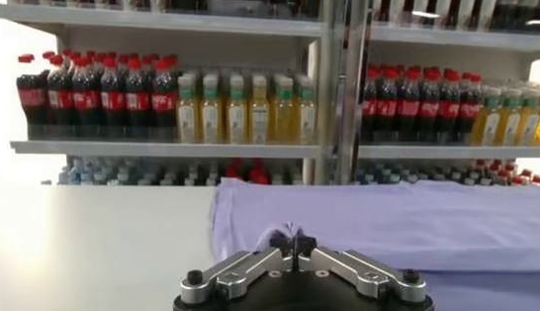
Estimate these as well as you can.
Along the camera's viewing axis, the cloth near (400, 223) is 369 millimetres out.
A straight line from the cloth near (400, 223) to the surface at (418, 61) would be 1147 millimetres long.
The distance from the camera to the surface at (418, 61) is 1319 millimetres.
